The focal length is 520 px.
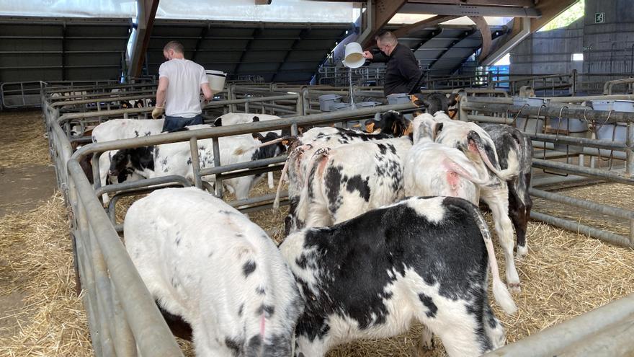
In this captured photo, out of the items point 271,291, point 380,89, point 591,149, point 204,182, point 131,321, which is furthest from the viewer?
point 380,89

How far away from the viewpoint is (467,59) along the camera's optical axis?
23.5 meters

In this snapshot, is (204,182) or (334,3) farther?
(334,3)

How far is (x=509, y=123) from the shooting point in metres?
5.36

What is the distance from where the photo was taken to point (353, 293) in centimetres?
240

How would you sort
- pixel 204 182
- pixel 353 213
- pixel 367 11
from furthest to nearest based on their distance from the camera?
pixel 367 11 → pixel 204 182 → pixel 353 213

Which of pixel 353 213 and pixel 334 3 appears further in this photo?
pixel 334 3

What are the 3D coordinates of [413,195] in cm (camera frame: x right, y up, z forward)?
(66, -11, 354)

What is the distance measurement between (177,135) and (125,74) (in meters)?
13.6

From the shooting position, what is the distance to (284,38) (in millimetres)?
17891

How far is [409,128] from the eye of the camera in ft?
14.7

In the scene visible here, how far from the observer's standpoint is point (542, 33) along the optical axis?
20.2m

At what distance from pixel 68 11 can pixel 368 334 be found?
1506 cm

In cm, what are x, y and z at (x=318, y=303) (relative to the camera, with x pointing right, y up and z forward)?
(1, -59, 246)

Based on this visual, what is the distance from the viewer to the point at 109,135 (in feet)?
22.0

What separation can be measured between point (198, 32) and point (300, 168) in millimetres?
13241

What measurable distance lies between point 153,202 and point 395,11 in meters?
12.2

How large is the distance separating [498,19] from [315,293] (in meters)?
20.2

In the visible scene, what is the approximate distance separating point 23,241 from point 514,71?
20281 millimetres

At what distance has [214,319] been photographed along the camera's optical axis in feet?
6.23

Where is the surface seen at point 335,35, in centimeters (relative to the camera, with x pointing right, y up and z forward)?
(65, 505, 1847)

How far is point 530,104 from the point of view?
5.11 metres
